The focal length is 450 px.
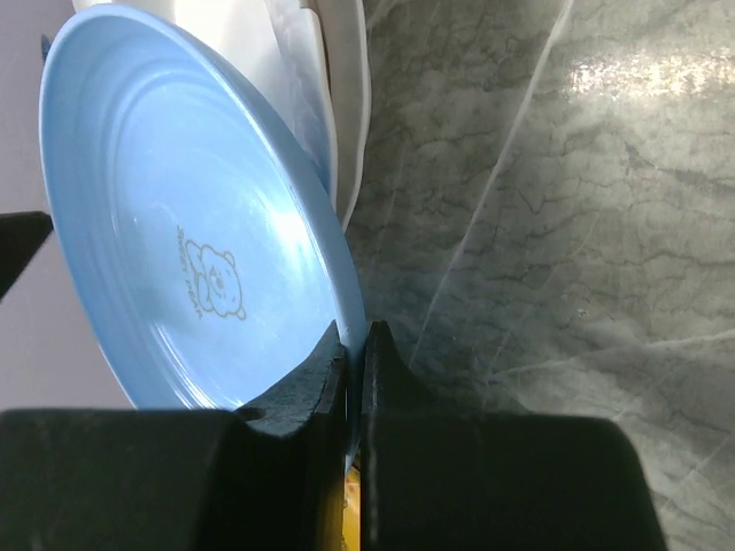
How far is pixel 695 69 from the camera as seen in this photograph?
103mm

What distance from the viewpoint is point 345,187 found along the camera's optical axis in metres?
0.143

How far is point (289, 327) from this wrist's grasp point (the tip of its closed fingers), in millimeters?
33

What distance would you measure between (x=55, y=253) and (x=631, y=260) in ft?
2.544

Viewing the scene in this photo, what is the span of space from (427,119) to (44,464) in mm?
160

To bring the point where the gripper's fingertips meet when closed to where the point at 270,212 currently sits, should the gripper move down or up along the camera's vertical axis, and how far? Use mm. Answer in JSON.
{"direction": "up", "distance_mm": 39}

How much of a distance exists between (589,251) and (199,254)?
151 mm

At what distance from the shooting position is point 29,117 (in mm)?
612

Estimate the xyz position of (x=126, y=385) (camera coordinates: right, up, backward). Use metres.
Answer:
(-0.132, -0.059, -0.236)

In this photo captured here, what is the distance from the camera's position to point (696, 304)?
4.44 inches

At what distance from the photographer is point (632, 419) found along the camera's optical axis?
13.2 centimetres

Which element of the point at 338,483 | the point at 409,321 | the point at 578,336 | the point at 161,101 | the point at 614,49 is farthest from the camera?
the point at 409,321

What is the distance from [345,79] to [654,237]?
94mm

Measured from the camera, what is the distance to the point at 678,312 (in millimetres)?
116

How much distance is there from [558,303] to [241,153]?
0.115m

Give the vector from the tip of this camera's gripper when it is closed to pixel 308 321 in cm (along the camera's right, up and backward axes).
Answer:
(-1.9, 0.1, -1.1)

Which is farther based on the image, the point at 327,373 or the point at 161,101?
the point at 161,101

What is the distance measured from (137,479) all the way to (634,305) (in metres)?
0.129

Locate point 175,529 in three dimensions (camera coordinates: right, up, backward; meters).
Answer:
(-0.013, -0.017, -0.029)

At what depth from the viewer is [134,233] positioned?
0.724 ft

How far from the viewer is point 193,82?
0.150 metres

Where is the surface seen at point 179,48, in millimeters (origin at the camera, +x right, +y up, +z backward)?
(-62, 70, -140)

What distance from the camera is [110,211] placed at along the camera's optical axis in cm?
22.4

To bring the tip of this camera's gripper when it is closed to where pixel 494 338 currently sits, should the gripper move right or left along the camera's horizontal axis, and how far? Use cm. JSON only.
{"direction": "right", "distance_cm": 4.9}

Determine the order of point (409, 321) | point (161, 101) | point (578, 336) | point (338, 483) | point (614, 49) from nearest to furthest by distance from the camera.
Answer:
point (338, 483), point (614, 49), point (578, 336), point (161, 101), point (409, 321)

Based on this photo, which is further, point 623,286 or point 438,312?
point 438,312

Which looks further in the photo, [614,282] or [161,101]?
[161,101]
